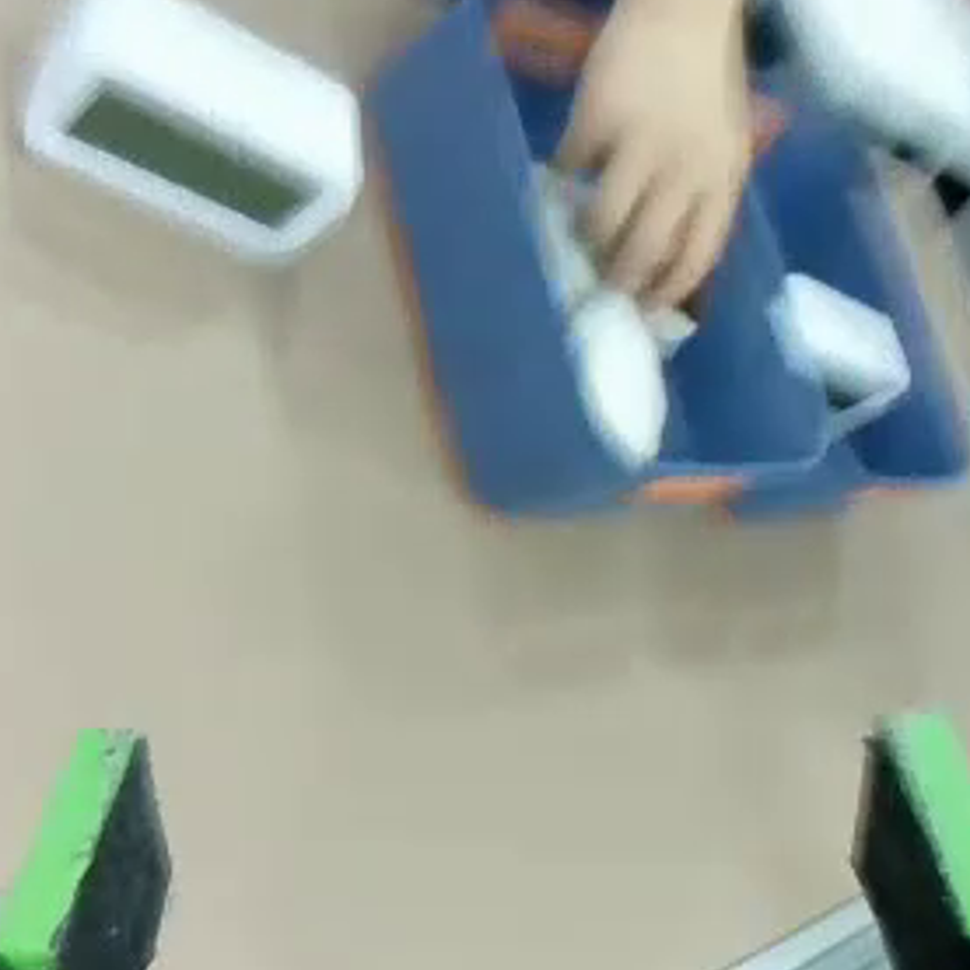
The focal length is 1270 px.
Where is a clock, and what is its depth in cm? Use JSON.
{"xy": [194, 117], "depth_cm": 47.6}
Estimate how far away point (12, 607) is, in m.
0.416
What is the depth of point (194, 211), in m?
0.525
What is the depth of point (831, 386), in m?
0.782
